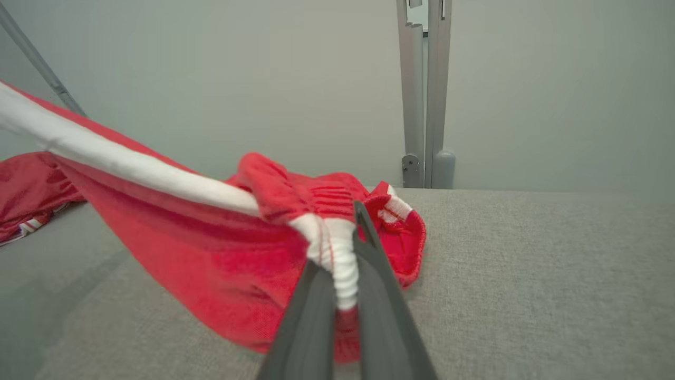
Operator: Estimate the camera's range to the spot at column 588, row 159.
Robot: 43.0 centimeters
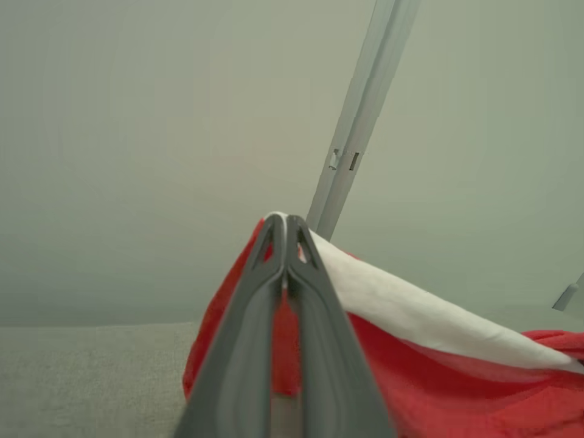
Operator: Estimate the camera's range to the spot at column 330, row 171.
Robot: 54.1 centimeters
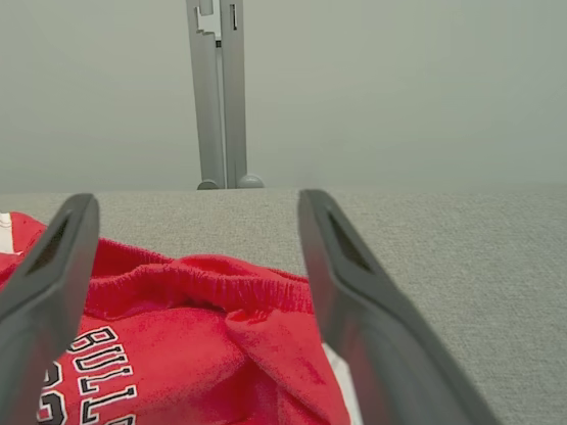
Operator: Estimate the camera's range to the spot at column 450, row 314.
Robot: 33.4 centimeters
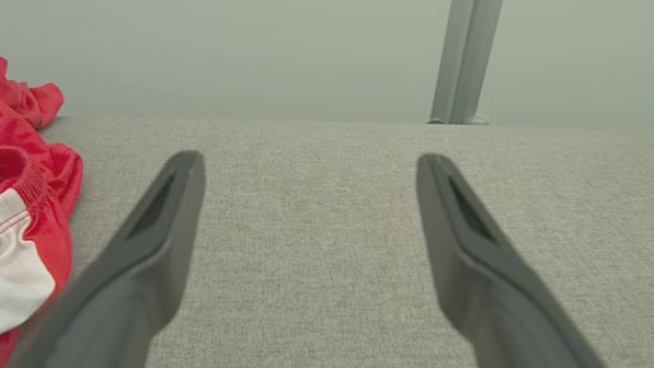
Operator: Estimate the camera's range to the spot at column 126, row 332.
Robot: 7.2 centimeters
